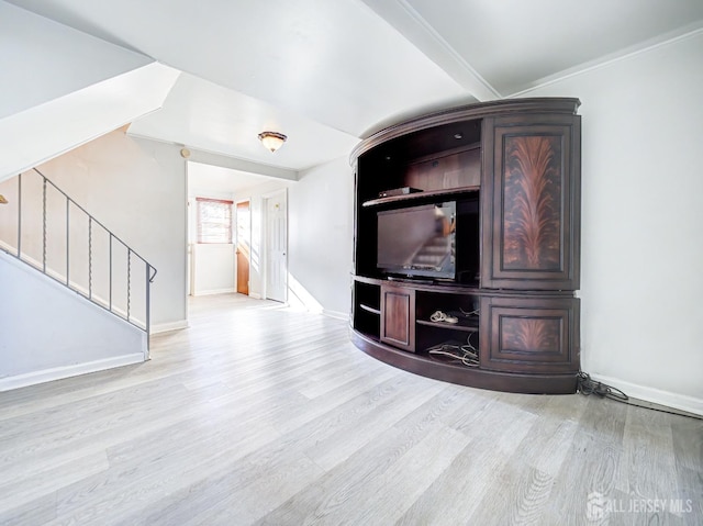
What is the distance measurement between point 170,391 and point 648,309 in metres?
3.45

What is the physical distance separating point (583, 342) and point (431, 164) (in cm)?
213

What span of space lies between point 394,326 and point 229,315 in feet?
10.3

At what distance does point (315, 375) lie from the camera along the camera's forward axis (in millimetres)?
2547

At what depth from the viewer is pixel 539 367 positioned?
2.21m

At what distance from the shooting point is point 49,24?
1.72 metres

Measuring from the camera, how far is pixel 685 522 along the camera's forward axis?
1152 mm

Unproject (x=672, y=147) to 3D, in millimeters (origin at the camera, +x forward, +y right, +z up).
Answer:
(1980, 2116, 760)

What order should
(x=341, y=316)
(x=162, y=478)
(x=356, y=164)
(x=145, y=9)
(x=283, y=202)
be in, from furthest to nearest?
(x=283, y=202)
(x=341, y=316)
(x=356, y=164)
(x=145, y=9)
(x=162, y=478)

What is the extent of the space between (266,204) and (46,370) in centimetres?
469

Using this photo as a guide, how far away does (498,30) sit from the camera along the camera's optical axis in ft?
6.27

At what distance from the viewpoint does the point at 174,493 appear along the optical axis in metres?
1.29

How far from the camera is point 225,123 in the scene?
3.46 m

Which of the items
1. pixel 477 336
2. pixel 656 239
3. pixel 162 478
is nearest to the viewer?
pixel 162 478

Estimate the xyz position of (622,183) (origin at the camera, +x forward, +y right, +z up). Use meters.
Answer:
(2.16, 1.94, 0.57)

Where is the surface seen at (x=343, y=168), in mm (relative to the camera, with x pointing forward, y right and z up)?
(4762, -130, 1496)

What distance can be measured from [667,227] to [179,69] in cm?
359

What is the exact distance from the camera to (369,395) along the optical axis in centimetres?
219

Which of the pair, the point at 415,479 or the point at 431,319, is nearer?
the point at 415,479

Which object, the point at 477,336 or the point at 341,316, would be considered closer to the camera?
the point at 477,336

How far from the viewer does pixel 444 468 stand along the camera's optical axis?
1.45m

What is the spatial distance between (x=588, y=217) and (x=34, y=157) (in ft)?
13.6

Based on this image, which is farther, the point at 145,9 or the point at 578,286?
the point at 578,286
